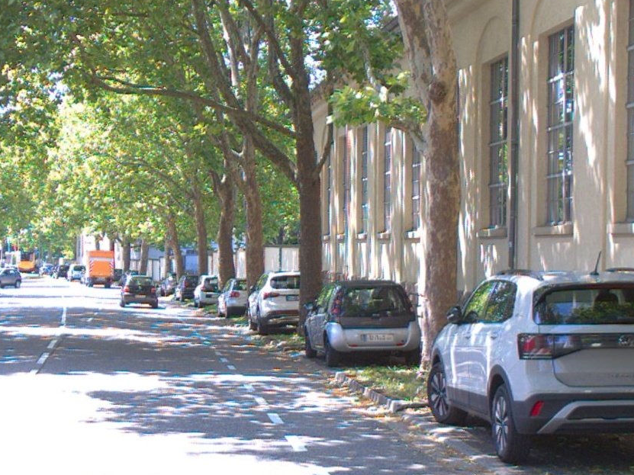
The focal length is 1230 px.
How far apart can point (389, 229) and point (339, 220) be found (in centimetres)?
938

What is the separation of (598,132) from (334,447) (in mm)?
9550

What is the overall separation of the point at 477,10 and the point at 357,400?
12.3 meters

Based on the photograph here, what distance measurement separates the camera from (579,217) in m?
20.3

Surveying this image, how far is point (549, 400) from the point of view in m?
10.1

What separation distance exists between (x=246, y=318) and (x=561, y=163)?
19845mm

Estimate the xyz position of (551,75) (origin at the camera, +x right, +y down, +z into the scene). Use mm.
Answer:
(4123, -2725, 22529)

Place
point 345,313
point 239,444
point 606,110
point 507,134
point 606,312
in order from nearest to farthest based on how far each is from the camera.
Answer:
point 606,312, point 239,444, point 606,110, point 345,313, point 507,134

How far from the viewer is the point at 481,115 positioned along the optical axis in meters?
26.1

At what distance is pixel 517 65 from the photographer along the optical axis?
23.3 metres

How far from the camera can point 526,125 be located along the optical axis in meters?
23.0

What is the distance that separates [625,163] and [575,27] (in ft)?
9.15

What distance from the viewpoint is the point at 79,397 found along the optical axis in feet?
51.6

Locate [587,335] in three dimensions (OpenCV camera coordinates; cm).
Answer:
(219, 77, 1028)

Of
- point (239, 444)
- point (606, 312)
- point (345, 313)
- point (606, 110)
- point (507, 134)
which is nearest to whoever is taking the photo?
point (606, 312)

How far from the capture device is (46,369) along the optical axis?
66.4 feet

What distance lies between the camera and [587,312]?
33.8ft

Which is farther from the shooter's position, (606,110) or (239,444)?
(606,110)

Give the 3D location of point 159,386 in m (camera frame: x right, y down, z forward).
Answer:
(-2.28, 2.06, 17.74)

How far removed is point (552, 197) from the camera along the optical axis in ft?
73.6

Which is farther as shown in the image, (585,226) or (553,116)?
(553,116)

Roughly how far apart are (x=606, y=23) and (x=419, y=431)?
873 centimetres

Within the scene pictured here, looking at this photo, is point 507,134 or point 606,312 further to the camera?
point 507,134
